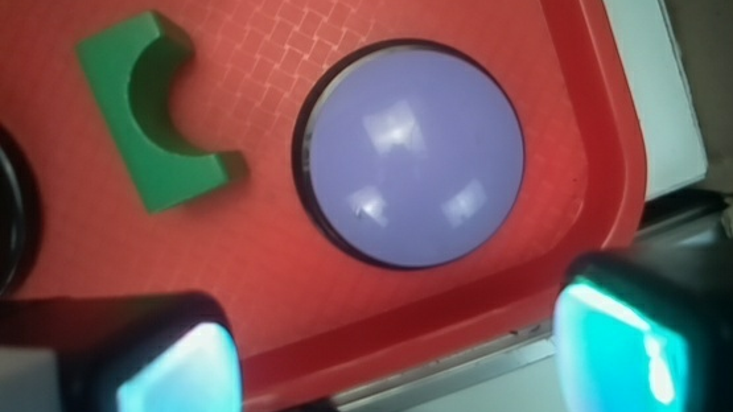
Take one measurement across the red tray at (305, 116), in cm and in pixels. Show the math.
True size: about 23.2 cm
Opposite edges: (25, 148), (623, 81)
Apparent size = sqrt((623 - 25)^2 + (148 - 81)^2) = 602 px
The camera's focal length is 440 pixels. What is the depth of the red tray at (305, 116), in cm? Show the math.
Depth = focal length * true size / apparent size = 440 * 23.2 / 602 = 17.0 cm
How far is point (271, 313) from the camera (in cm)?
17.2
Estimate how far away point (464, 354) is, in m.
0.174
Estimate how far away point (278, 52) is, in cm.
16.6
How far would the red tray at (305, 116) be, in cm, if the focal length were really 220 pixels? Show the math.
Depth = focal length * true size / apparent size = 220 * 23.2 / 602 = 8.5 cm
